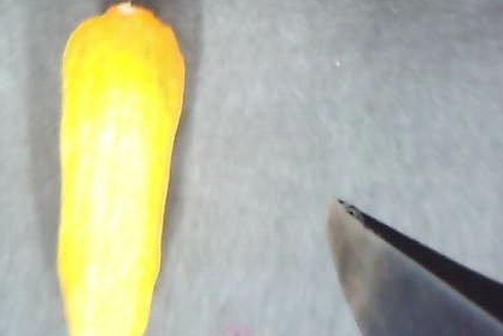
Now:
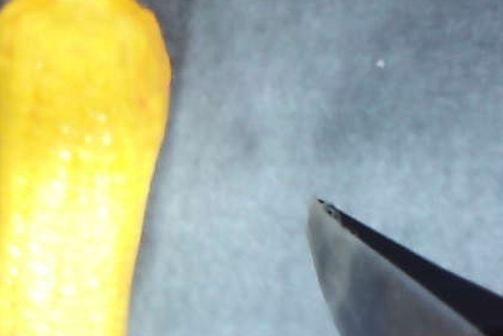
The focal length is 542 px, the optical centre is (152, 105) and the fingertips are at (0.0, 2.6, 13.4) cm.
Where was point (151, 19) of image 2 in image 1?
[169, 31]
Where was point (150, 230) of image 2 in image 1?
[179, 191]
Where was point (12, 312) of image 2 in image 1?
[81, 226]
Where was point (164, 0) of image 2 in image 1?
[183, 23]
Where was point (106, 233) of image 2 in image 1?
[141, 168]
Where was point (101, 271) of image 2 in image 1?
[138, 196]
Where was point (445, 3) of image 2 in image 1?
[380, 17]
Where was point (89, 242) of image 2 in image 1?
[129, 174]
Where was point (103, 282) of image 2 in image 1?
[139, 204]
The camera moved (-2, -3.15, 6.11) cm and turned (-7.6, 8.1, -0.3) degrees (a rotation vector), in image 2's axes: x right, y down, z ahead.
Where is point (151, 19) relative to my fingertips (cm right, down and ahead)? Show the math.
In image 1: (169, 31)
Lens distortion: small
Corrected for the turn = (169, 31) rotated by (7.6, -8.1, 0.3) degrees = (92, -45)
Disparity in y = -45 - 19 = -64 px
Pixels from centre = -45 - 105 = -150 px
Depth = (focal length * move down - pixels from centre * move ahead) / disparity = (542 * (-3.15) - (-150) * 6.11) / (-64) = (-1707.3 - (-916.5)) / (-64) = -790.8 / (-64) = 12.4 cm
Right of the camera = (x - centre x) * depth / focal length = (151 - 152) * 12.4 / 542 = 0.0 cm
Down from the camera = (y - centre y) * depth / focal length = (19 - 105) * 12.4 / 542 = -2.0 cm
Offset = (right, down, depth) - fingertips = (0.0, -2.0, 12.4) - (0.0, 2.6, 13.4) = (0.0, -4.6, -1.0) cm
Is that point where the fingertips would close? no
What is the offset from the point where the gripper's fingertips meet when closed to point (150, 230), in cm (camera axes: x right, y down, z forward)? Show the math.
In image 1: (179, 191)
Lens distortion: small
Corrected for the turn = (179, 191) rotated by (7.6, -8.1, 0.3) degrees = (102, 118)
Disparity in y = 118 - 230 = -112 px
Pixels from centre = 118 - 105 = 13 px
Depth = (focal length * move down - pixels from centre * move ahead) / disparity = (542 * (-3.15) - 13 * 6.11) / (-112) = (-1707.3 - 79.43) / (-112) = -1786.73 / (-112) = 16.0 cm
Right of the camera = (x - centre x) * depth / focal length = (150 - 152) * 16.0 / 542 = -0.1 cm
Down from the camera = (y - centre y) * depth / focal length = (230 - 105) * 16.0 / 542 = 3.7 cm
Offset = (right, down, depth) - fingertips = (-0.1, 3.7, 16.0) - (0.0, 2.6, 13.4) = (-0.1, 1.1, 2.6) cm
Is that point where the fingertips would close? no
